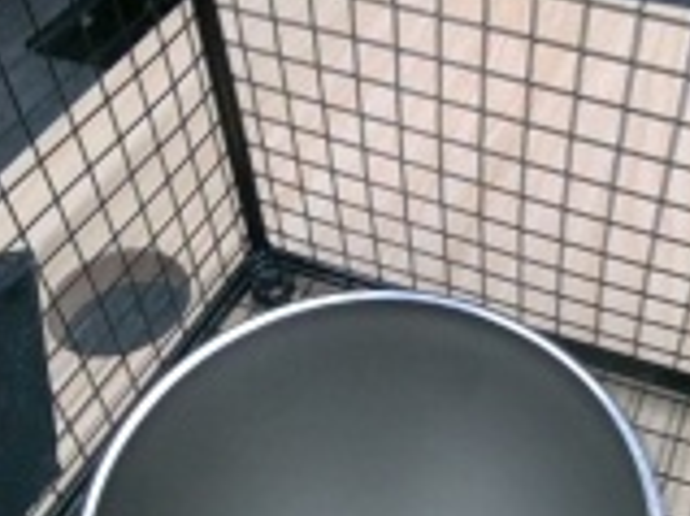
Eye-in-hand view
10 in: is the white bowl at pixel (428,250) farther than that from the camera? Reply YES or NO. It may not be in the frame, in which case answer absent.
absent
